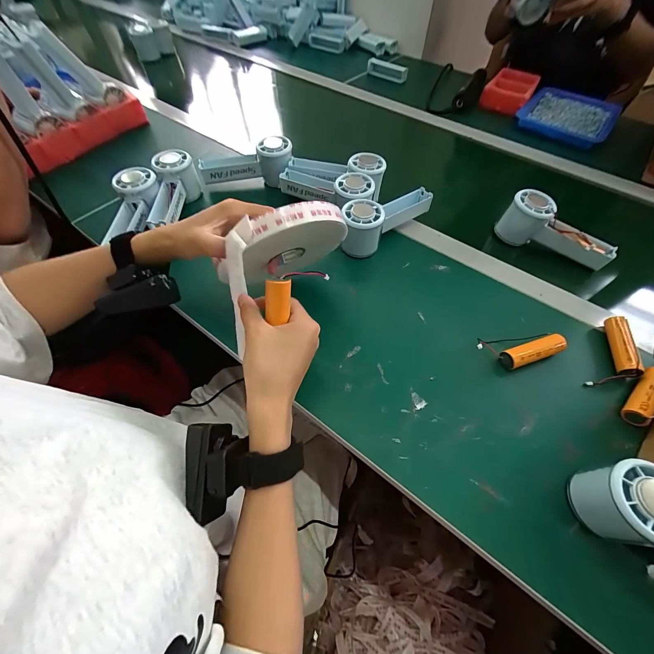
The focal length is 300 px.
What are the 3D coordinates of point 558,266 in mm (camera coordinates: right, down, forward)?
(355, -91, 448)

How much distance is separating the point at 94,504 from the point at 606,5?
1.105m

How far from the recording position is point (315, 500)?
0.435 meters

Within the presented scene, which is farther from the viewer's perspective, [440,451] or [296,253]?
[296,253]

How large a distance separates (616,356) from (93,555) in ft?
1.649

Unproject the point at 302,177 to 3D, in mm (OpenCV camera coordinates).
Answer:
(-35, -233, 469)

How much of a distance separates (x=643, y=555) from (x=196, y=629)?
1.143ft

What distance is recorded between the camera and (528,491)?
269mm

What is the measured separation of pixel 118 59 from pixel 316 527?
181.4 cm

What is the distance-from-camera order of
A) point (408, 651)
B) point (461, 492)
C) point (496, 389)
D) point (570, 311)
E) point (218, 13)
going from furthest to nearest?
point (218, 13), point (408, 651), point (570, 311), point (496, 389), point (461, 492)

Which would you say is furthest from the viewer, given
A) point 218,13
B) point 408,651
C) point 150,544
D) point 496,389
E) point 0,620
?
point 218,13

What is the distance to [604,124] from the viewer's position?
2.056 feet

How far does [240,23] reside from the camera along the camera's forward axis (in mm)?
890

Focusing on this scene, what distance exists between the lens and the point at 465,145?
74.9cm

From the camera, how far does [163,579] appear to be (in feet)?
0.531

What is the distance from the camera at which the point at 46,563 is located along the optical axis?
14.2cm

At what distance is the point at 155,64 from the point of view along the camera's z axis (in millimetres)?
808

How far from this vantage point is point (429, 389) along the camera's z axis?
0.323m

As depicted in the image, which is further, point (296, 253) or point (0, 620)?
point (296, 253)

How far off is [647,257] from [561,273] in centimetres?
27.4

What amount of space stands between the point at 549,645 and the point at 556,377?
0.502m

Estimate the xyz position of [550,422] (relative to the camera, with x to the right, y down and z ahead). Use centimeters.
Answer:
(23.3, 9.9, 30.4)

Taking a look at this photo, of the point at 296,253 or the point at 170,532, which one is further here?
the point at 296,253
